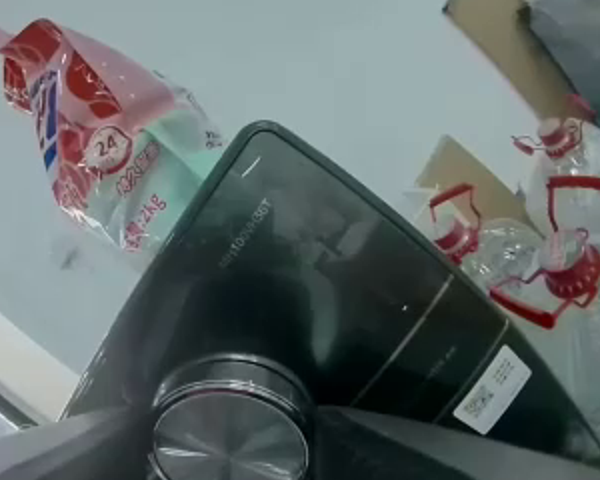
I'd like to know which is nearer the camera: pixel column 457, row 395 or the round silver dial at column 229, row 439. round silver dial at column 229, row 439
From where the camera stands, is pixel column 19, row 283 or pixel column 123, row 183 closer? pixel column 123, row 183
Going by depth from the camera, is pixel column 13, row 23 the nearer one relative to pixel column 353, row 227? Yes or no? No
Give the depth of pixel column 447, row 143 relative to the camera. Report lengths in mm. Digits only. 898
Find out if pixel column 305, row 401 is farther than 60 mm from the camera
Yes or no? Yes
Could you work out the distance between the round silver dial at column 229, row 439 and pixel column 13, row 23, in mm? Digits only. 1385
